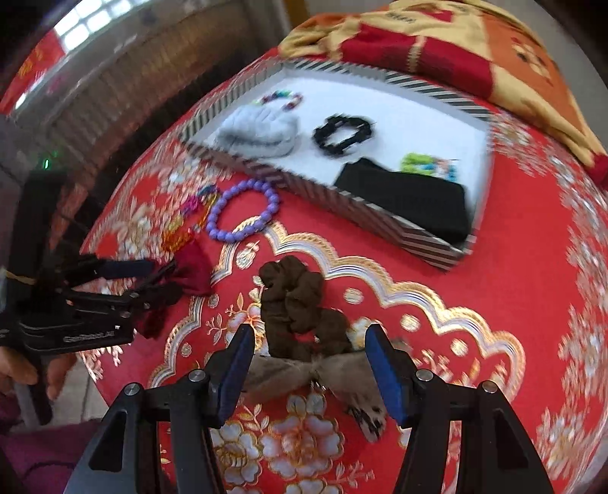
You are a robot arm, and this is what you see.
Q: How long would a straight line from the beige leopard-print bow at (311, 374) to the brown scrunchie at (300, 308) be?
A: 4.2 cm
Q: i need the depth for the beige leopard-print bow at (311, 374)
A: 12.6 cm
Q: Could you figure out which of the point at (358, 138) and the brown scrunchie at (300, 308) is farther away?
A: the point at (358, 138)
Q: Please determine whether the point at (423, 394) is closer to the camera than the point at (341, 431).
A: yes
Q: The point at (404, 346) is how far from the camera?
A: 14.1 cm
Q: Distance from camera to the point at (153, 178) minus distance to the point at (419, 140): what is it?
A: 6.7 cm
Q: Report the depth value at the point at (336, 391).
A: 12.3 cm
